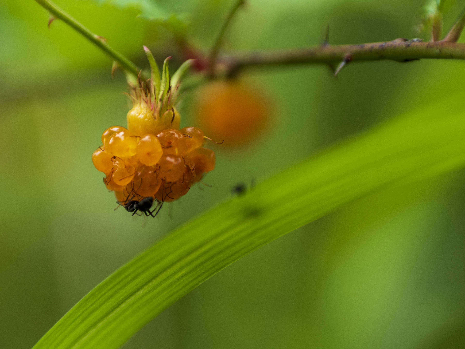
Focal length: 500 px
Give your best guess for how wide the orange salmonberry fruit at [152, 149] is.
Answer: About 1.3 centimeters.
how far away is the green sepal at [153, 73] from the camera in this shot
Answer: About 5.7 centimeters.
